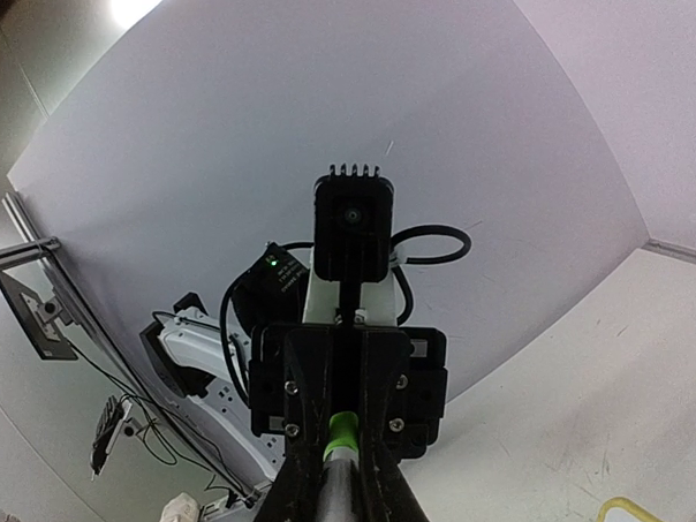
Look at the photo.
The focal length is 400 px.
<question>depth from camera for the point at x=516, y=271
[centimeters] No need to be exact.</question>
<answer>70</answer>
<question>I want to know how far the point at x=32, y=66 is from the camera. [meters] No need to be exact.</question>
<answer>0.92</answer>
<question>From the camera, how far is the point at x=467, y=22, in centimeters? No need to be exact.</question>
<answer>61</answer>
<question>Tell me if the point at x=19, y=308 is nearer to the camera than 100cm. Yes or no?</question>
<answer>yes</answer>
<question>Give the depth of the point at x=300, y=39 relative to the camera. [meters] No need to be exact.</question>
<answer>0.62</answer>
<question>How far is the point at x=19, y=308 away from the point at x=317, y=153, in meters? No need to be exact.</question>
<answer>0.64</answer>
